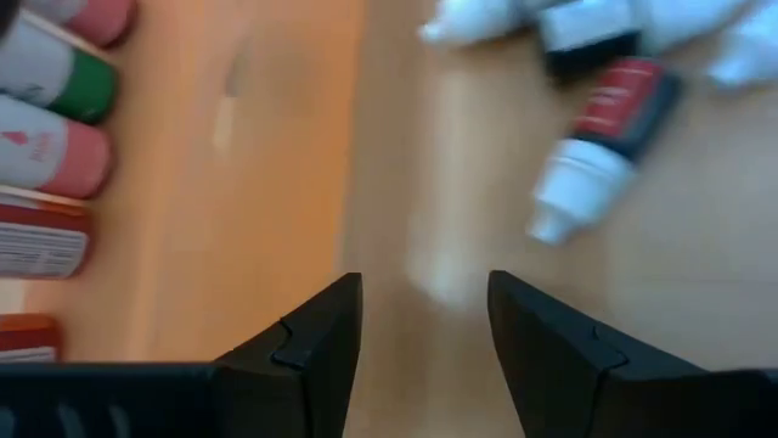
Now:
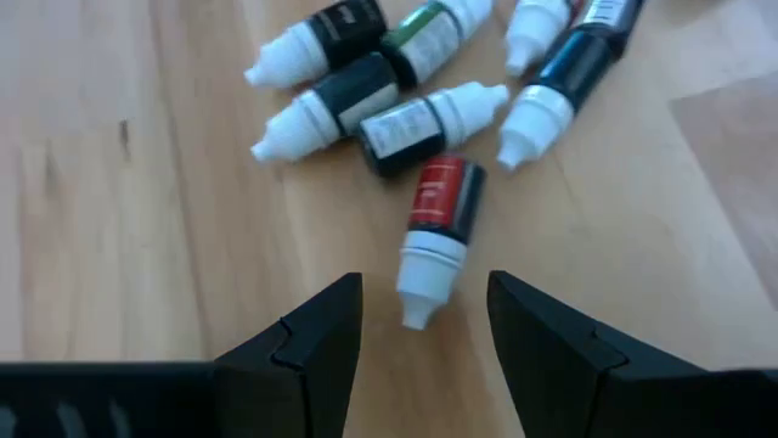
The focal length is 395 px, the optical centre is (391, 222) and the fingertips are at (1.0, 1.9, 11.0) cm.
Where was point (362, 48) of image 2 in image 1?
out of view
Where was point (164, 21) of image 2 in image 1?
out of view
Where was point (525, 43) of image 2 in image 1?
out of view
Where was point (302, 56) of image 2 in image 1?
out of view
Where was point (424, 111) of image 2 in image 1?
[628, 1]
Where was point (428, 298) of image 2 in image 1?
[570, 214]
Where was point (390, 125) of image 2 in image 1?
[580, 15]
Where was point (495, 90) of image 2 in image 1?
out of view
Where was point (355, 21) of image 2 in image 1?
out of view
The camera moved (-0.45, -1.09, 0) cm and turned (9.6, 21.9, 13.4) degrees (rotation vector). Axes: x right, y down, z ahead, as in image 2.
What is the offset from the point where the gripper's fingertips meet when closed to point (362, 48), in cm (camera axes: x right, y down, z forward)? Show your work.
In image 1: out of view, so can't triangulate
Depth ≈ 12.6 cm
Right of the camera = (x - centre x) × depth / focal length = (362 - 391) × 12.6 / 395 = -0.9 cm
Down from the camera = (y - centre y) × depth / focal length = (48 - 222) × 12.6 / 395 = -5.6 cm
Offset = (right, down, depth) - fingertips = (-0.9, -5.6, 12.6) - (1.0, 1.9, 11.0) = (-1.9, -7.5, 1.6) cm
Between the fingers? no
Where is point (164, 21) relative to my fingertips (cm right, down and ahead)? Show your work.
In image 1: out of view, so can't triangulate
Depth ≈ 14.7 cm
Right of the camera ≈ -8.6 cm
Down from the camera ≈ -7.6 cm
Offset = (right, down, depth) - fingertips = (-8.6, -7.6, 14.7) - (1.0, 1.9, 11.0) = (-9.6, -9.5, 3.7) cm
Between the fingers? no
